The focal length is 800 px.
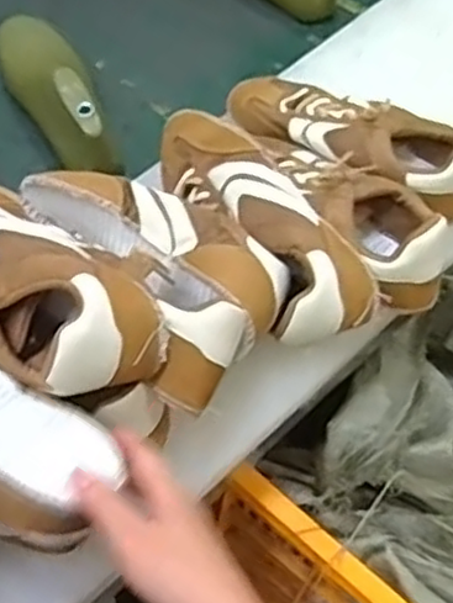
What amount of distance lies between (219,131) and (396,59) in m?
0.24

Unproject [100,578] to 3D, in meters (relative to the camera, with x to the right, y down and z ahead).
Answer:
(-0.084, 0.185, 0.522)

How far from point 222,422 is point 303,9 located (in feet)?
1.71

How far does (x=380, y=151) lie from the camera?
665mm

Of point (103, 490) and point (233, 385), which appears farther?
point (233, 385)

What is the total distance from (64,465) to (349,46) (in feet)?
1.77

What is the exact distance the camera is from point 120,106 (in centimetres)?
84.2

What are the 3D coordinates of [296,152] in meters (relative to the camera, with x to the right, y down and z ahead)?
(0.057, -0.125, 0.690)

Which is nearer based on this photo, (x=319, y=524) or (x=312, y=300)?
(x=312, y=300)

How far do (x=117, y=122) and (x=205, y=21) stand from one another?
0.17m

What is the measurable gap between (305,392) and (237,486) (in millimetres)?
117

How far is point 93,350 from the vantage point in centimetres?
46.0

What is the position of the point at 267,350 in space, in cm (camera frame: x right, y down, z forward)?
(2.8, 3.6, 59.4)

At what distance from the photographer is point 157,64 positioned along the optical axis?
875 mm

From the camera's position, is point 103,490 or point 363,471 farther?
point 363,471

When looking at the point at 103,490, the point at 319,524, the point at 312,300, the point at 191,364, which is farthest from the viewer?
the point at 319,524

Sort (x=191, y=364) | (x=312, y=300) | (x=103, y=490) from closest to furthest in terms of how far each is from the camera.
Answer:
(x=103, y=490), (x=191, y=364), (x=312, y=300)

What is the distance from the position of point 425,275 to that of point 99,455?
0.29 meters

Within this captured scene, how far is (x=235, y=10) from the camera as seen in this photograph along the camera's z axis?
91.6 cm

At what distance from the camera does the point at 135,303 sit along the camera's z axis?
0.49 m

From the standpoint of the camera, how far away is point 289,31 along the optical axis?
0.90 m

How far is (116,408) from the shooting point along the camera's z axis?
51.5 centimetres

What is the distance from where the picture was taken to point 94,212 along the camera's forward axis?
2.010 ft
